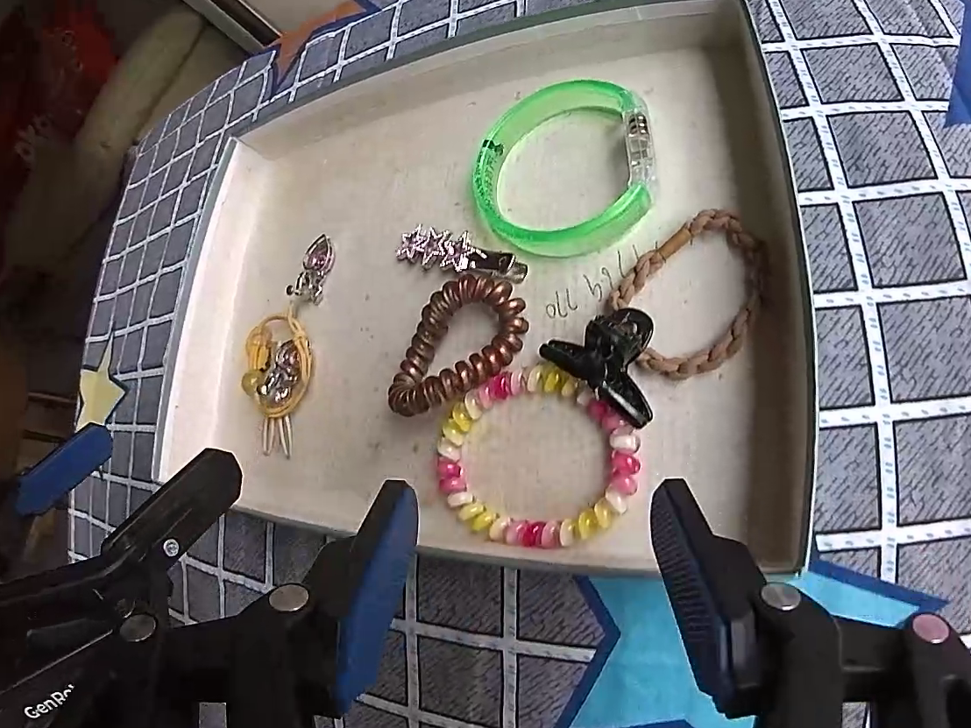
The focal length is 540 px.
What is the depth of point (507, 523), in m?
0.180
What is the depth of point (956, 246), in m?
0.142
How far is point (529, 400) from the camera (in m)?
0.190
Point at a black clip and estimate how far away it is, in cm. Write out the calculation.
Pixel: (616, 339)
Opposite edges: (592, 388), (647, 315)
Span in the image = √((647 − 592)² + (388 − 315)²) = 91 px
True span ≈ 2.9 cm
Distance = focal length × true span / span in the image = 540 × 2.9 / 91 = 17.2 cm
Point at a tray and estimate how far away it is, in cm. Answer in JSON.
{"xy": [368, 161], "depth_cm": 25.6}
